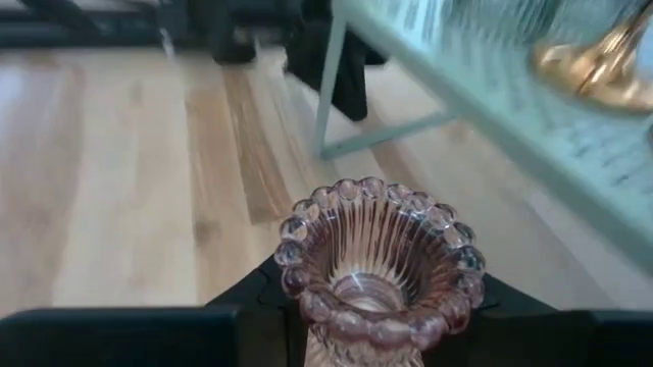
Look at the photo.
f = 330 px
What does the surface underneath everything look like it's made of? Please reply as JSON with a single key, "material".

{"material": "wood"}

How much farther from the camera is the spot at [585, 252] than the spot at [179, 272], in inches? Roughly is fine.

2 inches

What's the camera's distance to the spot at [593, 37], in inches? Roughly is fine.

6 inches

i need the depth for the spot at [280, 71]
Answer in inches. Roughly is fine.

16 inches

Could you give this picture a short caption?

Pink ribbed holder in a gripper

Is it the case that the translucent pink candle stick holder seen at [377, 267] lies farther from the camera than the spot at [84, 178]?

No

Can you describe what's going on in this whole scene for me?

A gripper's dark jaws are around a translucent pink, ribbed piece with a beaded rim, above a surface of light and darker planks. On the right is a pale green rack with a shiny gold object on it, and some blurry black equipment sits in the background.

